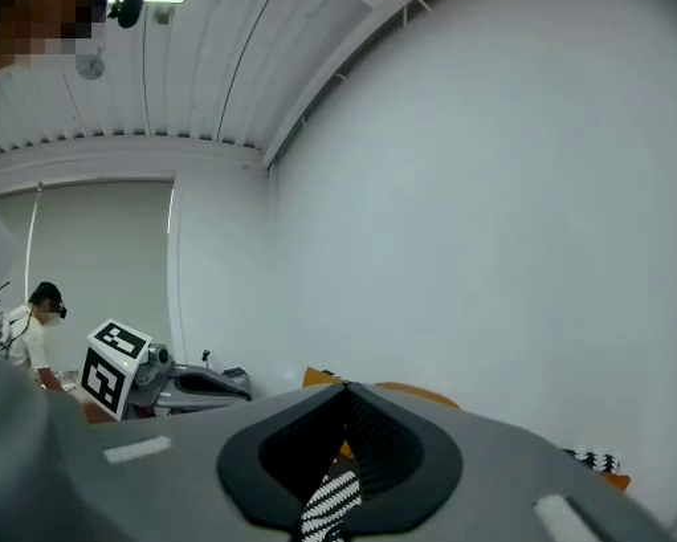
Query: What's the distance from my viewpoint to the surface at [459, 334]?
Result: roughly 25.3 in
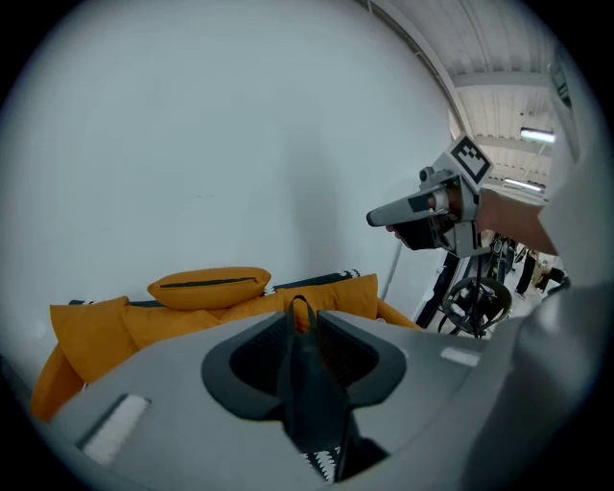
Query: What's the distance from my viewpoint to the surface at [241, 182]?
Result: roughly 17.5 in
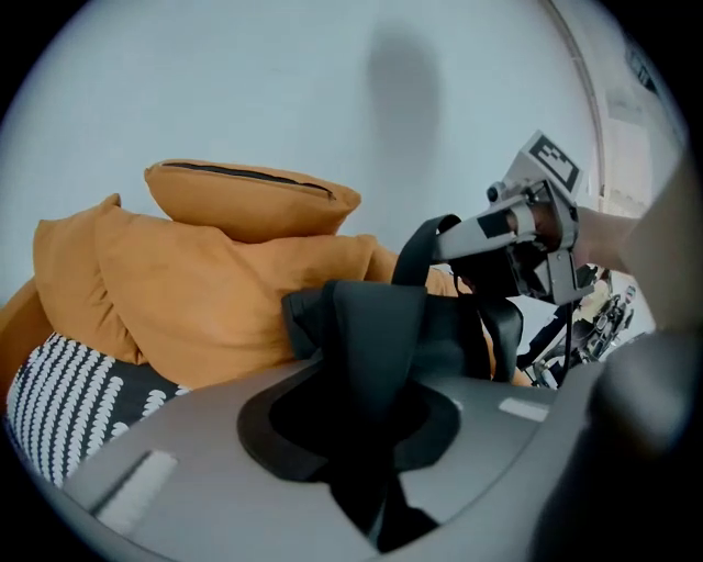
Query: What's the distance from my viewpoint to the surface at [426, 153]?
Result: roughly 13.9 in
